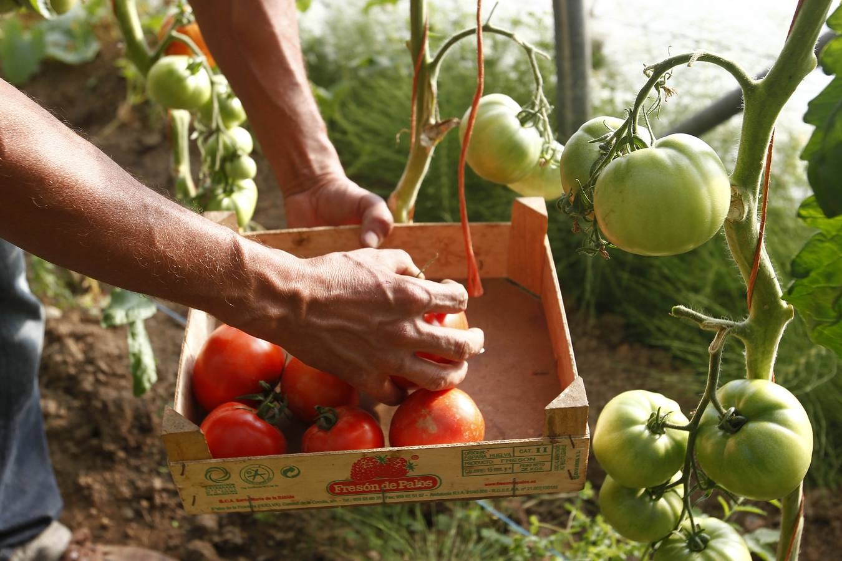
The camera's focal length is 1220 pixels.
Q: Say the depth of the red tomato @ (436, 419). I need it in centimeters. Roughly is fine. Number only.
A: 94
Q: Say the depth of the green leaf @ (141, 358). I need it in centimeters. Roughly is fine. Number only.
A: 126
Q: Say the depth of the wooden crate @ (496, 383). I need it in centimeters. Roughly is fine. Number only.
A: 105
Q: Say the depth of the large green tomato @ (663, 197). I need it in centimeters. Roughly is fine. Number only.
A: 76
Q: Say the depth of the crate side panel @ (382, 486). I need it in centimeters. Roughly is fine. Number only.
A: 92
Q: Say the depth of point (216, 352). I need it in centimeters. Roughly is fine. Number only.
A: 101
